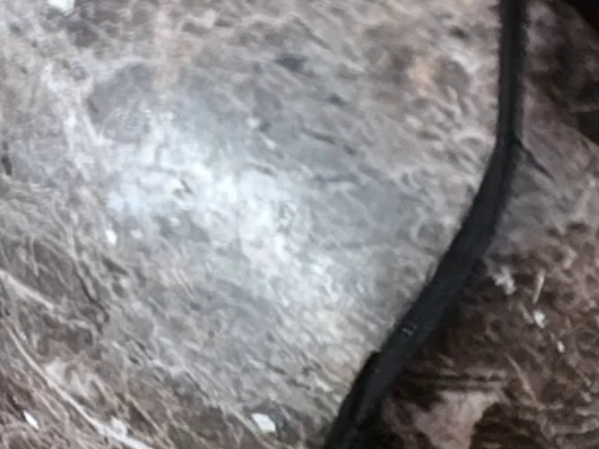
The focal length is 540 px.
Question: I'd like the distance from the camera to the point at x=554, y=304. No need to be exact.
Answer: about 8 centimeters

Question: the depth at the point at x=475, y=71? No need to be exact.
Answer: about 8 centimeters

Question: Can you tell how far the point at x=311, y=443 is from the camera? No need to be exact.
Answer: about 10 centimeters

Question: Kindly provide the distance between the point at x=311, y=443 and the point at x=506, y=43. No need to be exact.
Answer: about 8 centimeters

